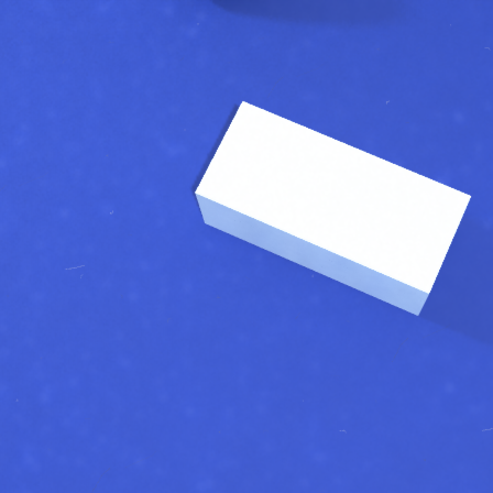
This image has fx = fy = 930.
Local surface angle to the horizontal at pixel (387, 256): 0°
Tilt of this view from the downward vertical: 18°
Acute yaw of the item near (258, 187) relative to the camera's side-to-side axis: 25°
